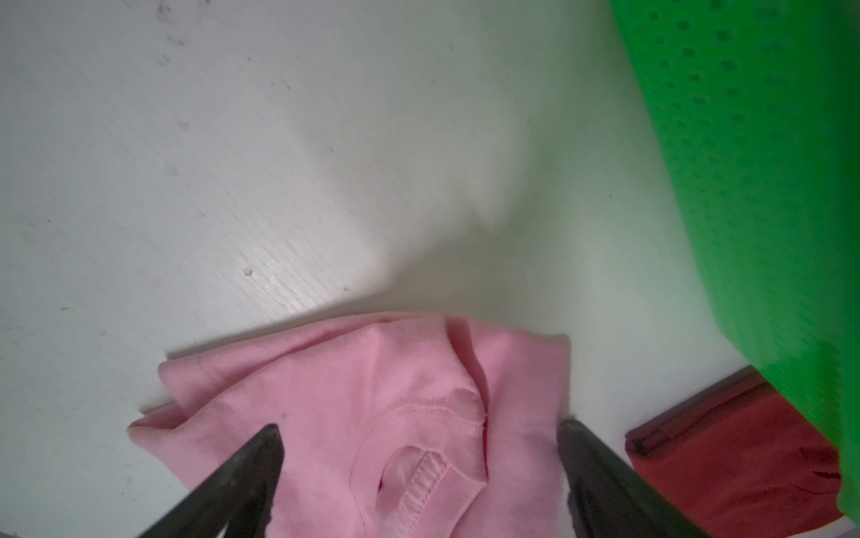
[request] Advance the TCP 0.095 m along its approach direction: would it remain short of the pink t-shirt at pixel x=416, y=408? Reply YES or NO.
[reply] NO
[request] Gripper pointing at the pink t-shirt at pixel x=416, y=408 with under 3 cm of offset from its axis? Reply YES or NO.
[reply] NO
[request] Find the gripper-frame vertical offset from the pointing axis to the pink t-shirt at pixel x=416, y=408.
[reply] down by 0.043 m
